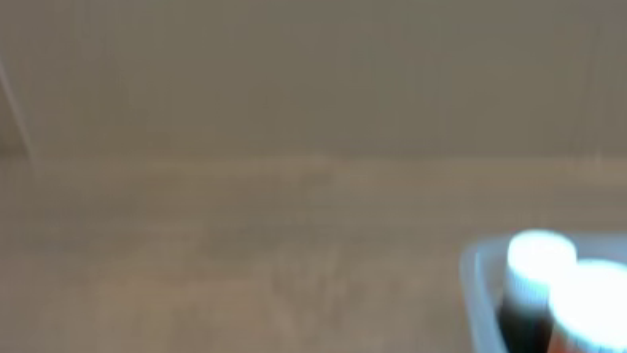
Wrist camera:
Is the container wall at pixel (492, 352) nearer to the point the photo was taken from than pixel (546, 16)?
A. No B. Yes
B.
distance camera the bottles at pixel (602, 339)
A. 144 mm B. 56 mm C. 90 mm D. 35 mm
A.
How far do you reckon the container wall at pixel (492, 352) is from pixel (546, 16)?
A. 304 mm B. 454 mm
B.
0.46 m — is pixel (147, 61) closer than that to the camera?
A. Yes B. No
B.
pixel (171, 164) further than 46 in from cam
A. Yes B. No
B.
